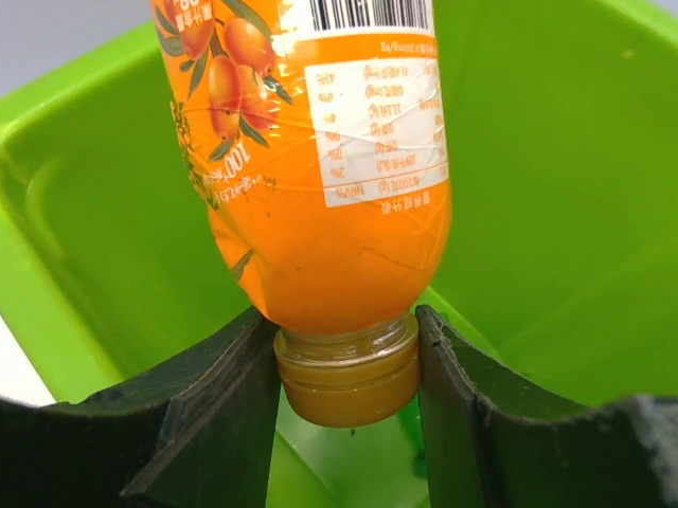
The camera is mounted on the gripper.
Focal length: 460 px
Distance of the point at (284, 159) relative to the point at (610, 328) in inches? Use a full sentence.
The 3D distance between the point at (610, 328) and the point at (284, 159) comes to 12.8 inches.

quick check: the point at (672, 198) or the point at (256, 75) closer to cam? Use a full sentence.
Of the point at (256, 75) and the point at (672, 198), the one nearer the lens is the point at (256, 75).

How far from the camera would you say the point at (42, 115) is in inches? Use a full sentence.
The z-distance from the camera to the point at (42, 115) is 7.2 inches.

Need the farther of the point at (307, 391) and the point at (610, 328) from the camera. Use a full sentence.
Between the point at (307, 391) and the point at (610, 328), the object deeper in the scene is the point at (610, 328).

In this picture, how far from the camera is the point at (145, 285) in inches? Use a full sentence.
Judging by eye, the point at (145, 285) is 10.5 inches from the camera.

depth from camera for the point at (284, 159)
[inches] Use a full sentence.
The point at (284, 159) is at a depth of 3.6 inches.

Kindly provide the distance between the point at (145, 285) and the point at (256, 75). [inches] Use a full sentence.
The point at (256, 75) lies at a distance from the point at (145, 285) of about 8.2 inches.

